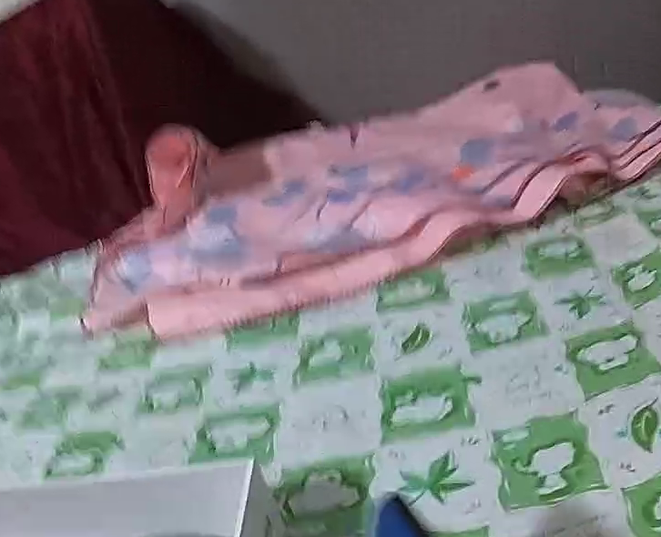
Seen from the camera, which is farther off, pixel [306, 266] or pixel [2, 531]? The farther one is pixel [306, 266].
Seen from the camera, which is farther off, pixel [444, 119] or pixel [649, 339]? The farther one is pixel [444, 119].
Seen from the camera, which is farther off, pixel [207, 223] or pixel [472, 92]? The farther one is pixel [472, 92].
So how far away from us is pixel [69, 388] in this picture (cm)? 34 cm or so.
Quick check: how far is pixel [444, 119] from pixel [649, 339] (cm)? About 44 cm.
